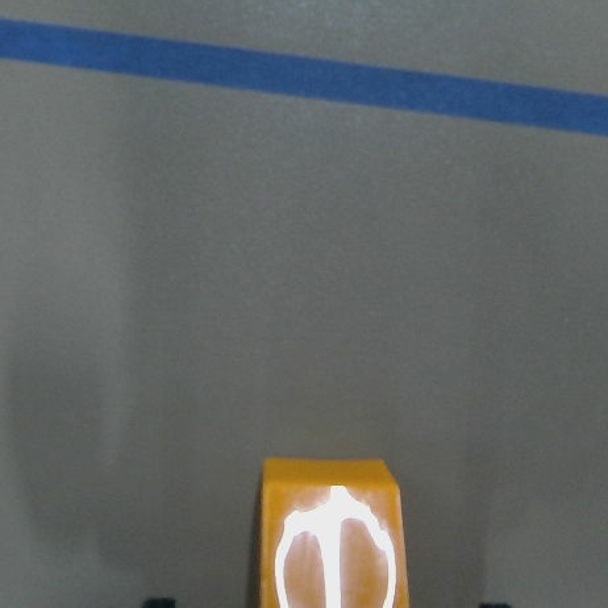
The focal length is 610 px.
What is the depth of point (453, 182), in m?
0.154
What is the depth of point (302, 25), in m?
0.153
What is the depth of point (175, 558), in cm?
15.6
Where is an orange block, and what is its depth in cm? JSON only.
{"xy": [333, 545], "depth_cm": 13.2}
